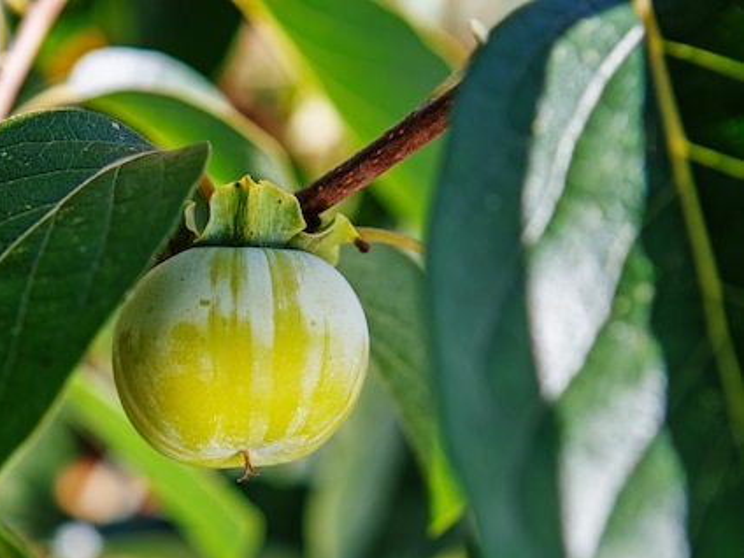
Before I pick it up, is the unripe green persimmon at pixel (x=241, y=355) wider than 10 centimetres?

No.

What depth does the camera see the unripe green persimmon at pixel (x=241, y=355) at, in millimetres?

About 406 millimetres.

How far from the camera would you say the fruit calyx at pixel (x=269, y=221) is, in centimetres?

About 42.6 centimetres.

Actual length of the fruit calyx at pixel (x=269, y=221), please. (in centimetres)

About 3.5 centimetres.

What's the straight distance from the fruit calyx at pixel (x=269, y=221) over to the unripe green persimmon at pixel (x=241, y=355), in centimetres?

About 3.4 centimetres.

